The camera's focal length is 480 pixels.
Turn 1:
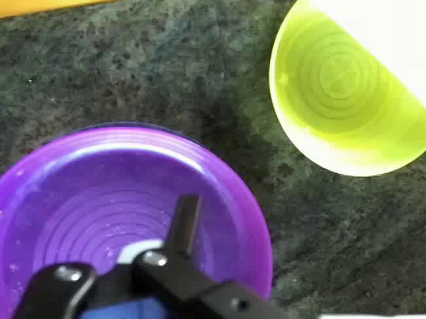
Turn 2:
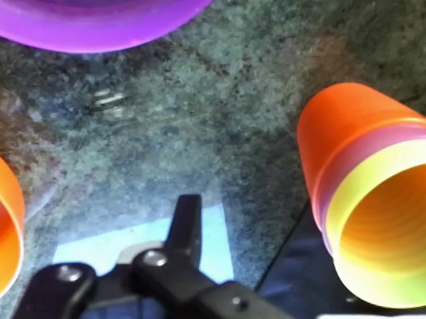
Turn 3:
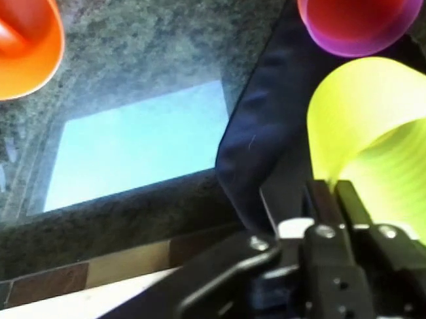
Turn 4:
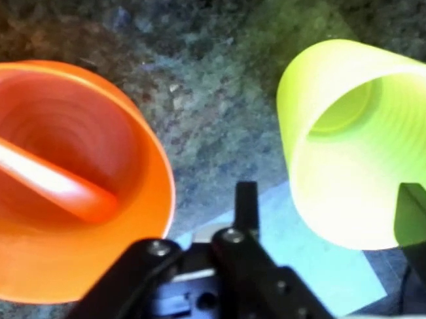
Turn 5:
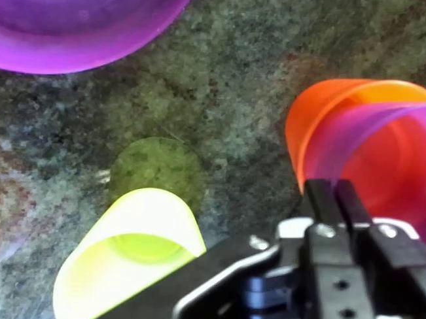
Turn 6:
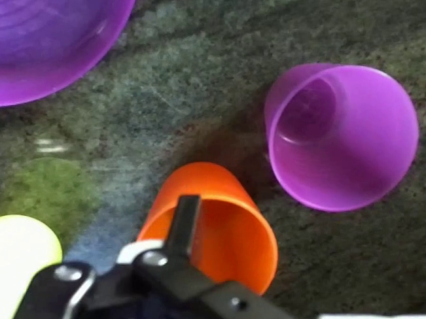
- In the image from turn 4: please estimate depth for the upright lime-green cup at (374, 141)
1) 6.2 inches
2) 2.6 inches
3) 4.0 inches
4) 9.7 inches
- 4) 9.7 inches
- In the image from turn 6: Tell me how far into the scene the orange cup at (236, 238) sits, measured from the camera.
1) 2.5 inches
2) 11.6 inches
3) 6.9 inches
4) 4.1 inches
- 2) 11.6 inches
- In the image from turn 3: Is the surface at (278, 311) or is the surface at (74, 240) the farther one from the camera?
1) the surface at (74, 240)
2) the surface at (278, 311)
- 1) the surface at (74, 240)
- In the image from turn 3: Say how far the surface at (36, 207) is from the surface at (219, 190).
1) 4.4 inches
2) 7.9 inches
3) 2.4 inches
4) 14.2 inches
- 2) 7.9 inches
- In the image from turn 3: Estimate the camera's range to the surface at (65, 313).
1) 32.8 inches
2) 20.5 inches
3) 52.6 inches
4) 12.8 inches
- 2) 20.5 inches
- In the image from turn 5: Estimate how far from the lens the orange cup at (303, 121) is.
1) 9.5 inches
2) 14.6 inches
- 1) 9.5 inches
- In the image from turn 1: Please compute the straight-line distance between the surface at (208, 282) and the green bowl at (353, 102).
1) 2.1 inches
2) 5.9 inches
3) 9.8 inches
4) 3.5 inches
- 3) 9.8 inches
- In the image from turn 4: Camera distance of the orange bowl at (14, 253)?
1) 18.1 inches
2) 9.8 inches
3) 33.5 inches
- 2) 9.8 inches
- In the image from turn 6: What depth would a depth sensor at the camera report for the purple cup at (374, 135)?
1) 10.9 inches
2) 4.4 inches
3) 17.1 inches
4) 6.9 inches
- 1) 10.9 inches
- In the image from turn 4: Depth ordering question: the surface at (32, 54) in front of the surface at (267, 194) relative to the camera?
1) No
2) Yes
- 2) Yes
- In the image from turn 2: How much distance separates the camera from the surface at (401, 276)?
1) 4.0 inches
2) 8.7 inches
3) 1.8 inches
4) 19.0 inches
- 2) 8.7 inches
